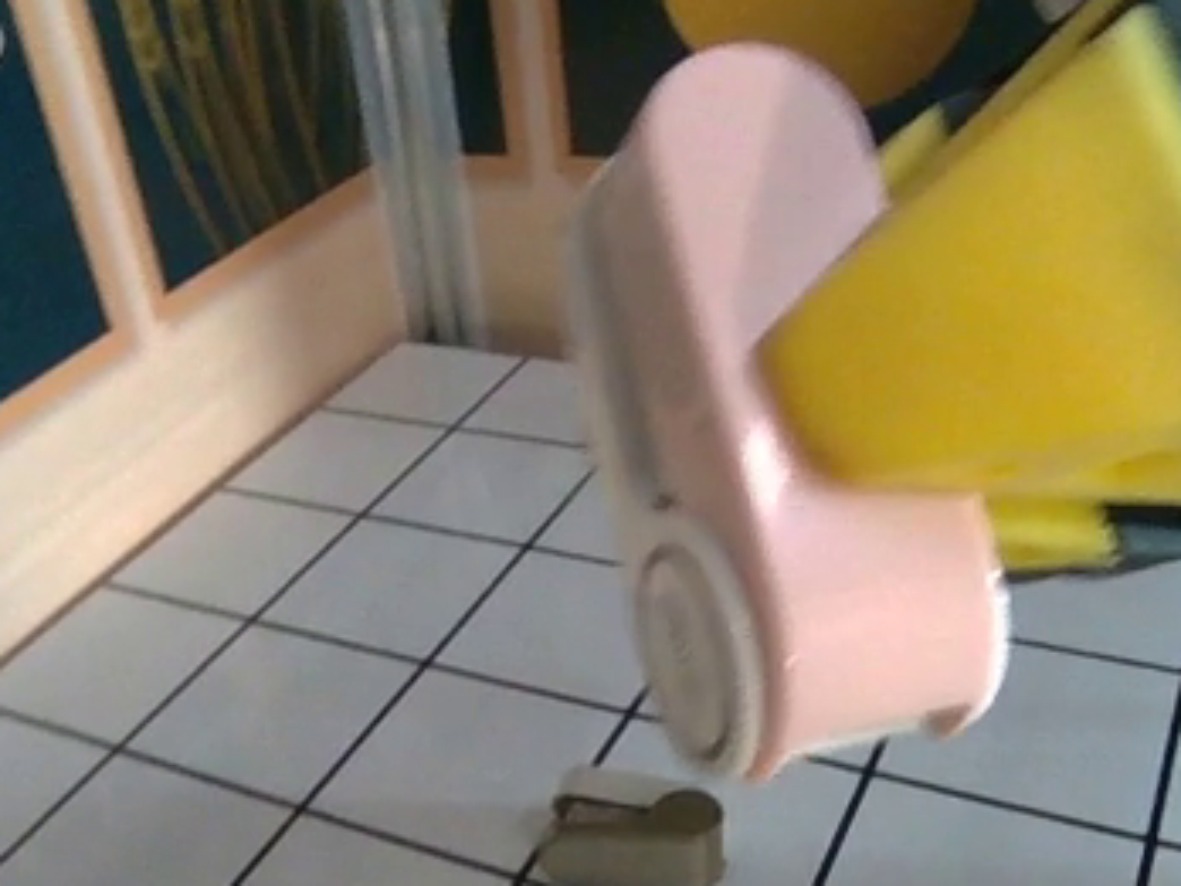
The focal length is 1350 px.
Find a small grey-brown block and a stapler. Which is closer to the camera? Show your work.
Small grey-brown block: pixel (632, 829), depth ≈ 47.9 cm
Stapler: pixel (785, 480), depth ≈ 11.4 cm
Depths: 11.4 < 47.9
Closer: stapler
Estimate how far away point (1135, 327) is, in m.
0.104
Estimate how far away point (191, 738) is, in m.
0.589
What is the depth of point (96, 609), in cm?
68.3
